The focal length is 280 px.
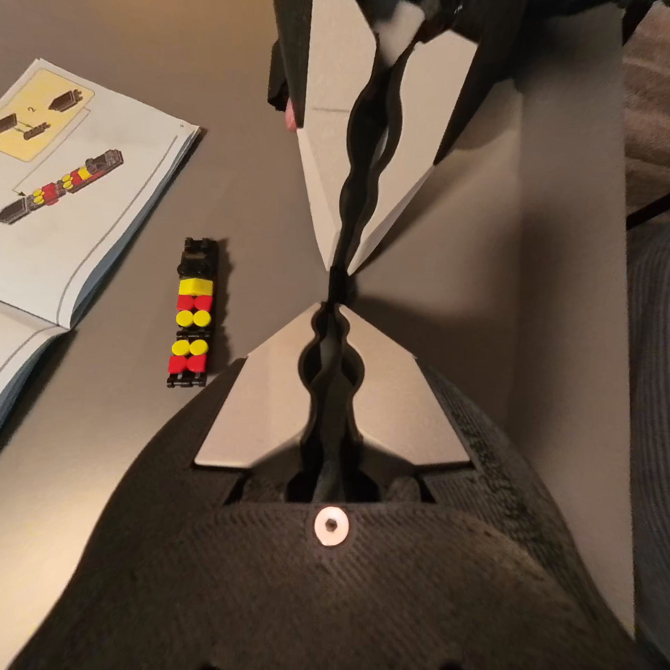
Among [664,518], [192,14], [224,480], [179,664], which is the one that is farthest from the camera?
[192,14]

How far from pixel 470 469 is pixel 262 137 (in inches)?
8.02

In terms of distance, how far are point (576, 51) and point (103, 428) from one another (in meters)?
0.408

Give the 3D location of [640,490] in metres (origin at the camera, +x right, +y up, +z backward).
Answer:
(0.164, -0.083, -0.150)

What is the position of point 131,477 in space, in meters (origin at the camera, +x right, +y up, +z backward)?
(-0.044, -0.031, -0.061)

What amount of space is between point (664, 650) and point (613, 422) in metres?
0.116

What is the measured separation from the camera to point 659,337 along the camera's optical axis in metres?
0.162

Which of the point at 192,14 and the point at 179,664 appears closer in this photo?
the point at 179,664

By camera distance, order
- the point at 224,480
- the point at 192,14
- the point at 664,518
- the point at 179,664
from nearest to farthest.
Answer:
the point at 179,664, the point at 224,480, the point at 664,518, the point at 192,14

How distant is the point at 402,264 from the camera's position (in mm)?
168

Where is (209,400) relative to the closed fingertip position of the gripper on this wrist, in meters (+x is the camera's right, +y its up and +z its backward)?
(-0.036, -0.034, 0.072)

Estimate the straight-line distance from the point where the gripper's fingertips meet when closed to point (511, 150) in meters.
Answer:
0.169

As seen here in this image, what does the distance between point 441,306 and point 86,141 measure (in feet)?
0.736

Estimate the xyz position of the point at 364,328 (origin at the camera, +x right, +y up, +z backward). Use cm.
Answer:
(1.2, 0.2, -11.3)

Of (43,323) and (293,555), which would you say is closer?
(293,555)

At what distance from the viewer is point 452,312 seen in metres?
0.165

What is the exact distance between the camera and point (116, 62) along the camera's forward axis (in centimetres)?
17.4

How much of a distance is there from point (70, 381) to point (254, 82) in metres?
0.207

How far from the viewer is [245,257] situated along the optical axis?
0.159 m

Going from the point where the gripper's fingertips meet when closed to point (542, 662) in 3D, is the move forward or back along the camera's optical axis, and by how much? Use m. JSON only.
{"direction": "back", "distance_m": 0.115}

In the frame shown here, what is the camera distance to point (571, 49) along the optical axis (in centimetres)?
21.8

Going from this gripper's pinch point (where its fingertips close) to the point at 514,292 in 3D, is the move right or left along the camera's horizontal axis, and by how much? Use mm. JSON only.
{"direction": "right", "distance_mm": 109}

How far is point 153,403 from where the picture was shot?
0.455 ft

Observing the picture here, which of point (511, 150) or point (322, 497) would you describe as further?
point (511, 150)

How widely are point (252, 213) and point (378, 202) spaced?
0.076 m

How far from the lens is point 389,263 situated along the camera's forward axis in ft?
0.548

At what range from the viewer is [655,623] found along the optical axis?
149 millimetres
